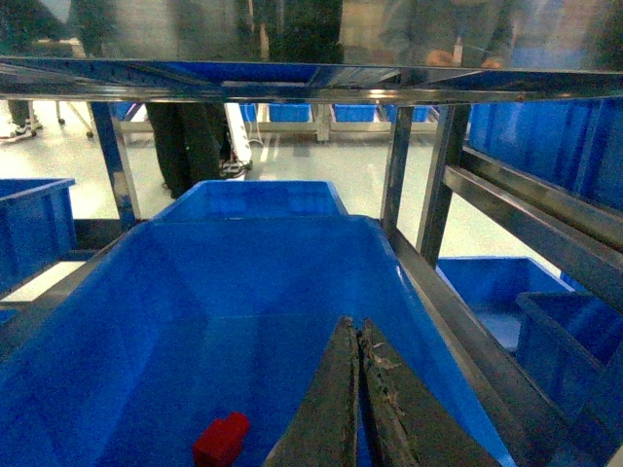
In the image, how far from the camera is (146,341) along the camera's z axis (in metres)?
0.511

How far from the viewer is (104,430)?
399mm

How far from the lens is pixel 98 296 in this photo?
395 millimetres

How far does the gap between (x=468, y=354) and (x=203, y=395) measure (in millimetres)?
366

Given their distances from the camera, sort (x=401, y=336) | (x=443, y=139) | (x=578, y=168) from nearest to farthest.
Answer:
1. (x=401, y=336)
2. (x=578, y=168)
3. (x=443, y=139)

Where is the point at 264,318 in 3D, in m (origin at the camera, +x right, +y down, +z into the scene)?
(-0.081, 0.116, 0.603)

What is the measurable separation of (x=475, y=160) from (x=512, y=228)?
266mm

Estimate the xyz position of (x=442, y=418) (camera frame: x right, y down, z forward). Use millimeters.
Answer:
(21, 30, 66)

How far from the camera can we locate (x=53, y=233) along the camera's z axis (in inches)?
35.39

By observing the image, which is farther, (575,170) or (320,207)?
(320,207)

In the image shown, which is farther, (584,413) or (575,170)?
(575,170)

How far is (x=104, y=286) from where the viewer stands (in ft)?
1.345

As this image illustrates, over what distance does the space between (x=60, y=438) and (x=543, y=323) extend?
70.5cm

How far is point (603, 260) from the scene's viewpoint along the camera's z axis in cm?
43.2

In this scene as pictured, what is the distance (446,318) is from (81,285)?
513 millimetres

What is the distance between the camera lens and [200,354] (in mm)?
530

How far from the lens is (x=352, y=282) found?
59.4cm
